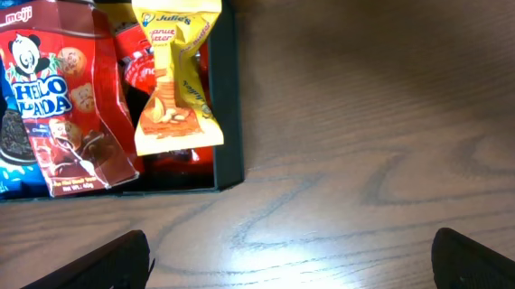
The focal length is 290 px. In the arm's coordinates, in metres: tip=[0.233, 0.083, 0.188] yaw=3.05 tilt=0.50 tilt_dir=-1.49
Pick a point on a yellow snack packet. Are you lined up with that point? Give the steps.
Yellow snack packet: at (177, 126)
Spot straight below the gripper: (305, 193)
Error right in the picture ≈ -0.087 m
Error up in the picture ≈ 0.054 m
Picture right, in the arm's axes = (cos(yaw), sin(yaw)) = (cos(3.05), sin(3.05)) = (-0.996, 0.091)
Picture up, in the arm's axes = (-sin(yaw), cos(yaw)) = (-0.091, -0.996)
Move = error right × picture right + error up × picture up = -0.087 × (-0.996, 0.091) + 0.054 × (-0.091, -0.996) = (0.082, -0.062) m
Goal = tip + move = (0.233, 0.083) + (0.082, -0.062) = (0.315, 0.021) m
Distance to move = √(0.082² + (-0.062)²) = 0.103 m
Lined up (within 0.02 m)? 0.103 ≥ 0.02, so no
